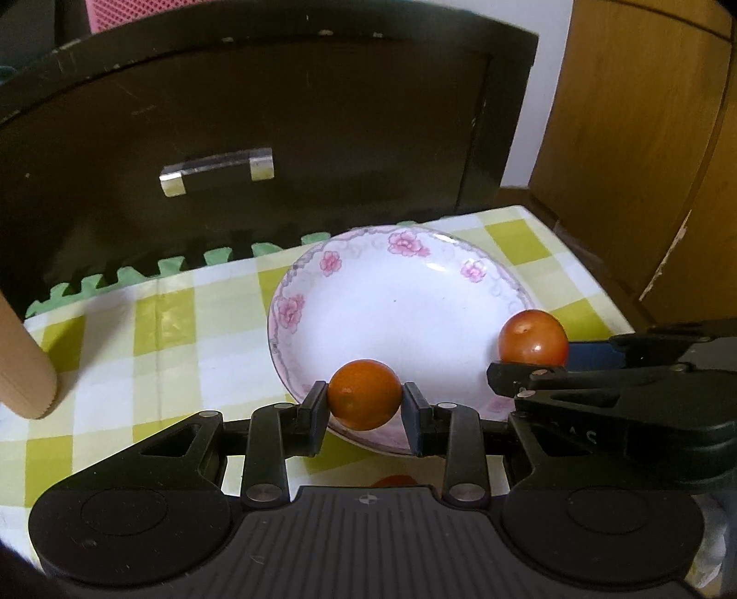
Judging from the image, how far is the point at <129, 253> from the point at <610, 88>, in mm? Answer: Somewhere around 892 mm.
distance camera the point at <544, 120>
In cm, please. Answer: Maybe 71.3 cm.
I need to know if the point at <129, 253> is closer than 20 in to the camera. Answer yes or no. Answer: Yes
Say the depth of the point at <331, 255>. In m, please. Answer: It's about 0.263 m away.
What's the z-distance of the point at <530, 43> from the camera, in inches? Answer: About 8.4 in.
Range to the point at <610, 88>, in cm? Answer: The depth is 48.9 cm.
